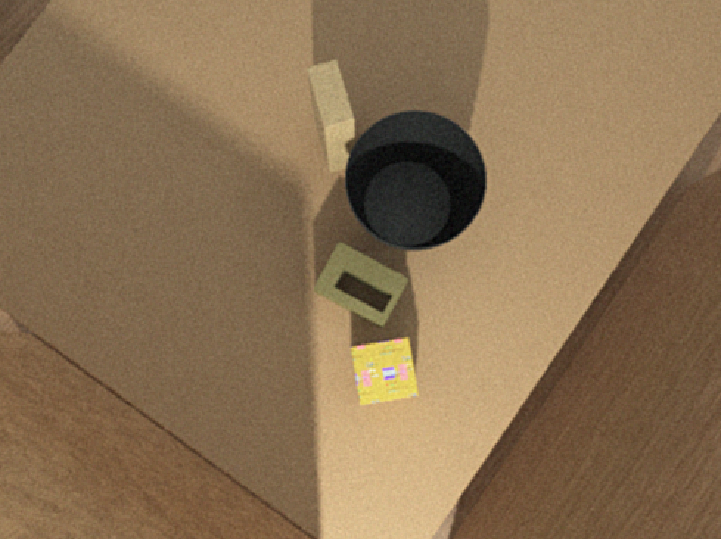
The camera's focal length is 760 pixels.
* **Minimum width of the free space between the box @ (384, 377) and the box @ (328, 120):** 10.5 inches
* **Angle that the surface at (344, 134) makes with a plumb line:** 0 degrees
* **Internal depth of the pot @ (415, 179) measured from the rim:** 6.0 inches
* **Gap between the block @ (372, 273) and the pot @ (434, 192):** 1.0 inches
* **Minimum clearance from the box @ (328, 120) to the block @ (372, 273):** 4.6 inches
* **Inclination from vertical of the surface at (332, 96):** 90 degrees
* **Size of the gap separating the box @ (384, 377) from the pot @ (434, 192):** 4.7 inches
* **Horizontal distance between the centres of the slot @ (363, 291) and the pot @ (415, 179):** 6.1 inches
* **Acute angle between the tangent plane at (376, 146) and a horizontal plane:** 80 degrees
